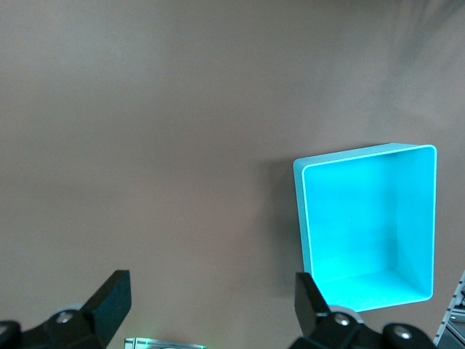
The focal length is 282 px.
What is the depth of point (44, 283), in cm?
62.3
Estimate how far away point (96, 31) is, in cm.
50.4
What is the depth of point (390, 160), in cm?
59.4
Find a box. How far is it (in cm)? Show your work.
Location: (366, 221)
Edge pixels: (363, 148), (379, 307)
Span in pixels = √((379 − 363)² + (307 − 148)²) = 160 px
Real span ≈ 32.7 cm
Distance from the camera = focal length × real span / span in pixels = 282 × 32.7 / 160 = 57.6 cm
